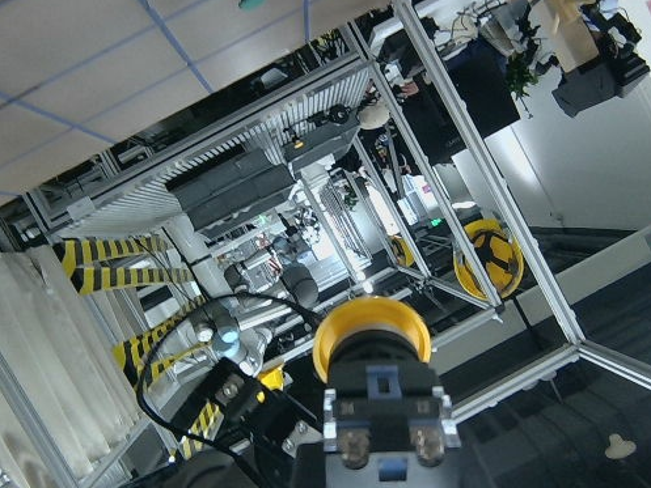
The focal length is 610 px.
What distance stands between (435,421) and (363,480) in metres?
0.020

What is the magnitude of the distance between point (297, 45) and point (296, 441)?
118.2 centimetres

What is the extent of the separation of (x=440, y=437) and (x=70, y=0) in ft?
2.491

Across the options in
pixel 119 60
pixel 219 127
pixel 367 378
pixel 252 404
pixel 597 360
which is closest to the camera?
pixel 367 378

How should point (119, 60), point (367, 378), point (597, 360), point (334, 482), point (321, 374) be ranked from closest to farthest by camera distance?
1. point (334, 482)
2. point (367, 378)
3. point (321, 374)
4. point (119, 60)
5. point (597, 360)

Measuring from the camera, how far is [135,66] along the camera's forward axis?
1.021 meters

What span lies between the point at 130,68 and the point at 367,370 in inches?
39.02

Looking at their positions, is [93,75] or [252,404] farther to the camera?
[93,75]

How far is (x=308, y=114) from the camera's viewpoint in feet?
7.477

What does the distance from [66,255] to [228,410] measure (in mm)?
1823

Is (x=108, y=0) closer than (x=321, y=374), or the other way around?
(x=321, y=374)

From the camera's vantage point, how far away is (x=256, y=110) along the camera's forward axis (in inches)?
77.65

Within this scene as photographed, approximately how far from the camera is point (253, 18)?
1.094 m

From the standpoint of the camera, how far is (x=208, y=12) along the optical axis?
3.167 ft

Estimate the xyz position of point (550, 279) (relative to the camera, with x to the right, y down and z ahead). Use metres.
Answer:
(0.509, 0.080, 1.362)

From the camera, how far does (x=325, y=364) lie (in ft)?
0.603

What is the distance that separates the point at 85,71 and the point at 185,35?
171 millimetres

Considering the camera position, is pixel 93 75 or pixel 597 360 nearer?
pixel 93 75

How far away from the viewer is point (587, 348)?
51.68 inches

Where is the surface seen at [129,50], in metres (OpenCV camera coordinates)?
(-0.301, -0.297, 0.947)

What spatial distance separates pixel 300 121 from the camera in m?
2.299

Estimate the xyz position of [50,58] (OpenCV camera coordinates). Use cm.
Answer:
(-37.3, -25.3, 83.9)

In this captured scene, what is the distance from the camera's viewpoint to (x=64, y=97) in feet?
3.265
